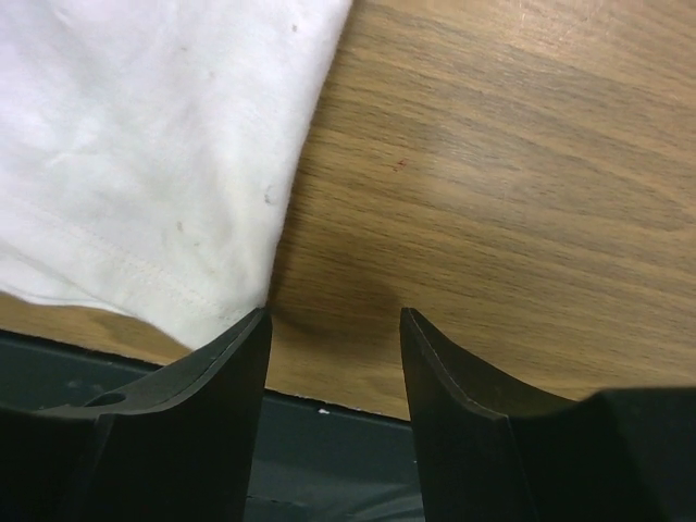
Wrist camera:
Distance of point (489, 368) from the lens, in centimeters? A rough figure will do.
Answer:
9
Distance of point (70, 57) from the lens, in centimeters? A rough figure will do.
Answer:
12
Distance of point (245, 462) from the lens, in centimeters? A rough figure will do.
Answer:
11
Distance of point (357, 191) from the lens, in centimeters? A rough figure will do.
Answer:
14
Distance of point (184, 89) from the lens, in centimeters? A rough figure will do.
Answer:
12
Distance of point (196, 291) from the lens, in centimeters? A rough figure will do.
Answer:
14
